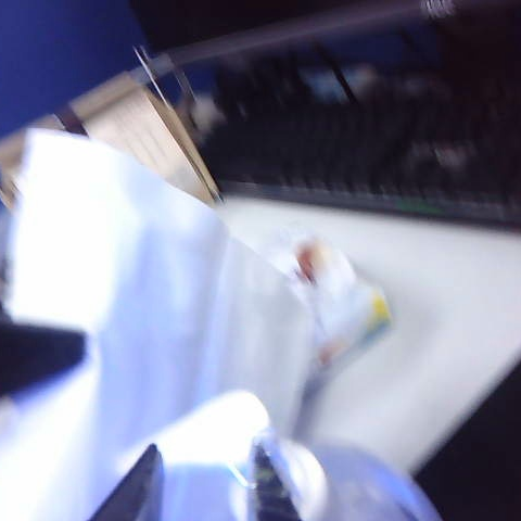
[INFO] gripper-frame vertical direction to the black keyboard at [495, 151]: down
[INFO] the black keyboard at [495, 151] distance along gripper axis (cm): 29.5
